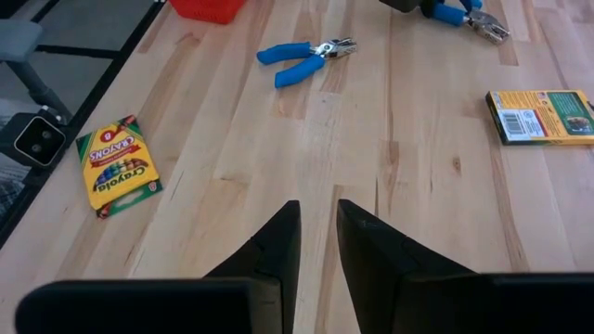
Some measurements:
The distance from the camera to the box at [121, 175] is 13 inches.
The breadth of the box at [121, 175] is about 3 inches.
